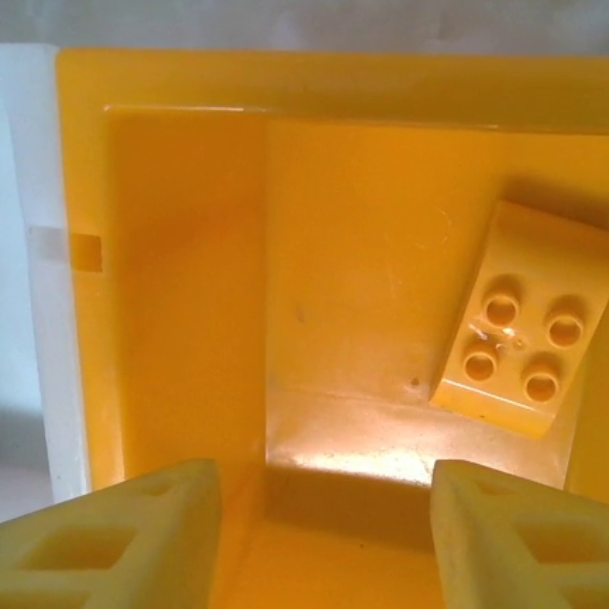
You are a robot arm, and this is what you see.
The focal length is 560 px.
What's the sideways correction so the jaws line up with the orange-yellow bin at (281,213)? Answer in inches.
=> My estimate is 0.5 in left.
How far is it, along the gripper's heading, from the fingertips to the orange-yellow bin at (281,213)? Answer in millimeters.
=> 90 mm along the approach axis.
